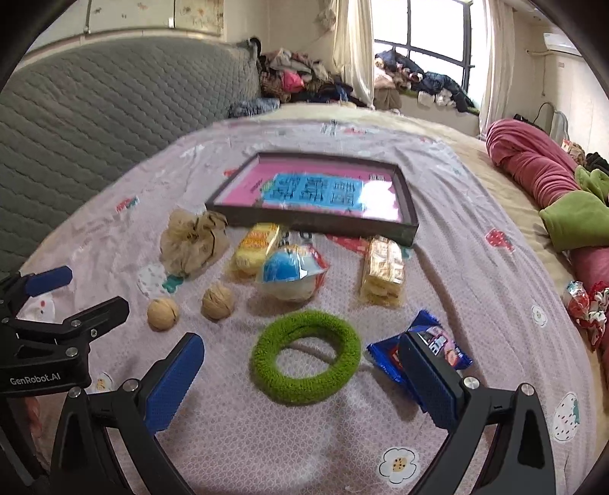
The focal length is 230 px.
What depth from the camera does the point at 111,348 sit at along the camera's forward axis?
0.169 m

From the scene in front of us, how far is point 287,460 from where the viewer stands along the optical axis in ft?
0.379

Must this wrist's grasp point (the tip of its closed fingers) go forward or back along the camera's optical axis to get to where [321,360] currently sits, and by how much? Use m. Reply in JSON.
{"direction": "forward", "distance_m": 0.044}

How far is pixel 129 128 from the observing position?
1.735 ft

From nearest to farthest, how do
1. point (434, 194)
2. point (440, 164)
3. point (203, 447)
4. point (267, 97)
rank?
1. point (203, 447)
2. point (434, 194)
3. point (440, 164)
4. point (267, 97)

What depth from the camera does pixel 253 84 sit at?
1.275m

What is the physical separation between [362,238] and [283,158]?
28.9cm

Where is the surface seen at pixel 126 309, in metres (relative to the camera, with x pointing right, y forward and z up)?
(-0.121, 0.126, -0.030)

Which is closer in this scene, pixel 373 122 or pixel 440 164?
pixel 440 164

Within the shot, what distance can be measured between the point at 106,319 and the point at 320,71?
225.3cm

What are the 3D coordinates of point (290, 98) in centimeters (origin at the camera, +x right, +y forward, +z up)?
(-9.1, 146.4, 129.8)

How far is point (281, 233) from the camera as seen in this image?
294 millimetres

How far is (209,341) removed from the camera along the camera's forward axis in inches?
7.41

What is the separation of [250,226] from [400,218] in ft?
0.737

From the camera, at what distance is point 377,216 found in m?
0.335

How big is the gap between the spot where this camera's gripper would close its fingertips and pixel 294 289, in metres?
0.068

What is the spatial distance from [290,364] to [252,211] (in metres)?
0.213

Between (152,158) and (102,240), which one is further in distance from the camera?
(152,158)

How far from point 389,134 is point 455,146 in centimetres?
36.8

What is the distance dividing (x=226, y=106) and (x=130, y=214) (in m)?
1.056

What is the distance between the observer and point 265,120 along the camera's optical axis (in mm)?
817

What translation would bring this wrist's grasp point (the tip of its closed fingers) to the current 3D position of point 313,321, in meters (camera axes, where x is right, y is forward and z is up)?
(0.008, 0.052, -0.007)

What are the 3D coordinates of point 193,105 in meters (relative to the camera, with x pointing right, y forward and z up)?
(-0.503, 0.808, 0.747)

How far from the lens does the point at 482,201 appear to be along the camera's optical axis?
389 millimetres

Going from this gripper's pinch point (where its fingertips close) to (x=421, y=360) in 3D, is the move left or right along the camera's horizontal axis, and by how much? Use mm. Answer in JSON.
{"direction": "right", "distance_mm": 48}

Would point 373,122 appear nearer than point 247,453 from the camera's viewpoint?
No

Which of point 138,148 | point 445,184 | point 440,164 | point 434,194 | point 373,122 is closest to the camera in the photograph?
point 434,194
